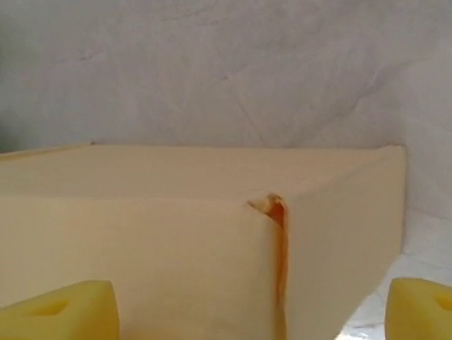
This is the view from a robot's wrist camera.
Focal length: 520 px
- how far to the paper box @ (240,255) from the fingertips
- 0.9 cm.
